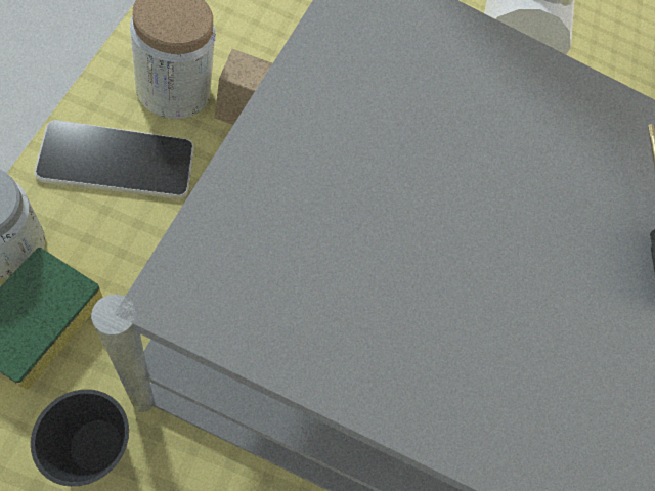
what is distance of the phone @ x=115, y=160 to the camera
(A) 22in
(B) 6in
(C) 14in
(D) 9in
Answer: A
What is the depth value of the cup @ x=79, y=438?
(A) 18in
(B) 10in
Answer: A
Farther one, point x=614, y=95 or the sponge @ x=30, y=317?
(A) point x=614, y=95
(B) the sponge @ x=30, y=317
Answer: B
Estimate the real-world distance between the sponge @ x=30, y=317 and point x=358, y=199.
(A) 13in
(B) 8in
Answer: A
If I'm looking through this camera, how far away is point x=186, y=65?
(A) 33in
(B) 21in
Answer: B
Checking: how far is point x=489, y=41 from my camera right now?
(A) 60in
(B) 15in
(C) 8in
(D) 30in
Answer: B
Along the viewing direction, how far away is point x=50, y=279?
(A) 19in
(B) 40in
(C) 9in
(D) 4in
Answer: A
